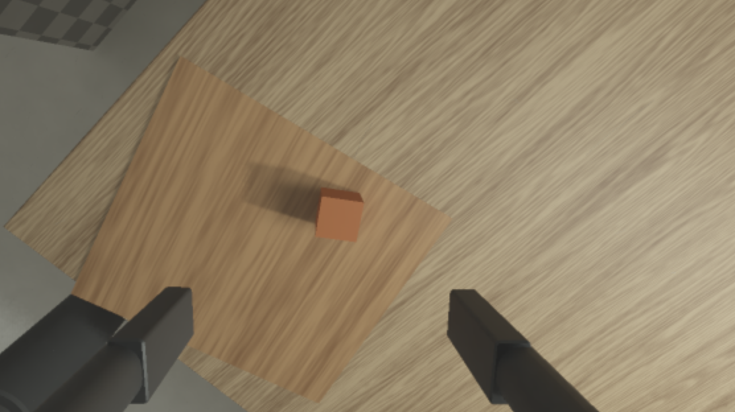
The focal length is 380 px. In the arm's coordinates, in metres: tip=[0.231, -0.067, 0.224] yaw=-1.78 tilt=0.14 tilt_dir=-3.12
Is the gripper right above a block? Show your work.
Block: pixel (339, 214)
Spot straight below the gripper: (315, 172)
Offset right in the picture: about 0.021 m
Offset up in the picture: about -0.031 m
Picture right, in the arm's axes = (cos(yaw), sin(yaw)) = (cos(-1.78), sin(-1.78)) = (-0.208, -0.978)
Picture up, in the arm's axes = (-sin(yaw), cos(yaw)) = (0.978, -0.208)
Move = offset right * picture right + offset up * picture up = 0.021 * (-0.208, -0.978) + (-0.031) * (0.978, -0.208) = (-0.035, -0.014) m
New position = tip + move = (0.231, -0.067) + (-0.035, -0.014) = (0.196, -0.081) m
Distance to move = sqrt((-0.035)^2 + (-0.014)^2) = 0.038 m
Lined up (within 0.02 m)? 0.038 >= 0.02, so no
